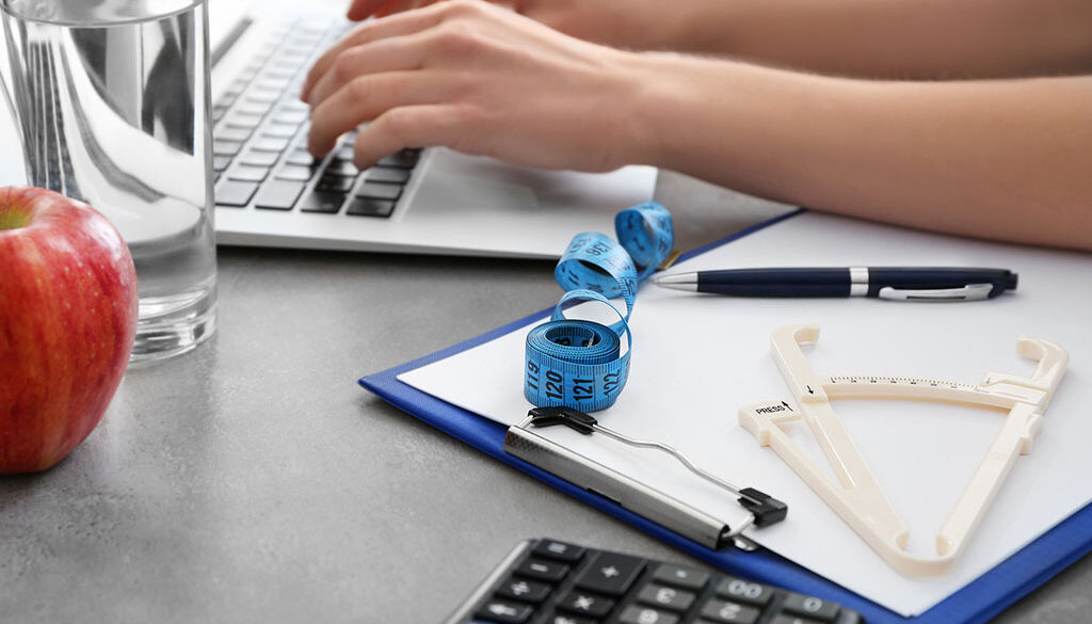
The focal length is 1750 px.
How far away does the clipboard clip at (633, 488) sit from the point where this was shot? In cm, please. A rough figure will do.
56
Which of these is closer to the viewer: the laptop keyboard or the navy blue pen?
navy blue pen
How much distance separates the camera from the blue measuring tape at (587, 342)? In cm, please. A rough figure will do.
63
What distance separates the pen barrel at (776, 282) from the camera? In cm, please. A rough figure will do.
69
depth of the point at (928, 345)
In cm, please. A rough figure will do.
65
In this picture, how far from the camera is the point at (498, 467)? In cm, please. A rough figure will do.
58
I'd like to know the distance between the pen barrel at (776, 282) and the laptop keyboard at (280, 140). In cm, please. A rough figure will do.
26
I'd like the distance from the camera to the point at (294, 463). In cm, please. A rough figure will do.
58
